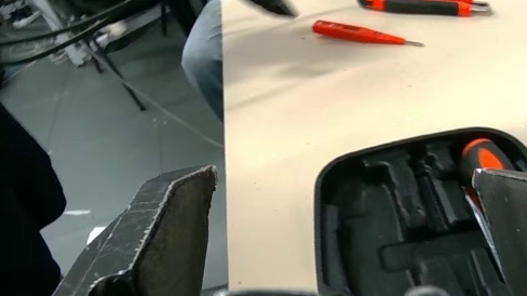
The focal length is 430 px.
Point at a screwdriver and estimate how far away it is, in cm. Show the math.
Location: (334, 29)
Edges: (313, 26), (422, 44)
Span in pixels = √((422 - 313)² + (44 - 26)²) = 110 px
Real span ≈ 11.9 cm
Distance = focal length · real span / span in pixels = 430 · 11.9 / 110 = 46.5 cm
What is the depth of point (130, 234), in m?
0.064
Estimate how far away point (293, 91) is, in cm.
41.1
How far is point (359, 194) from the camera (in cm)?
29.2
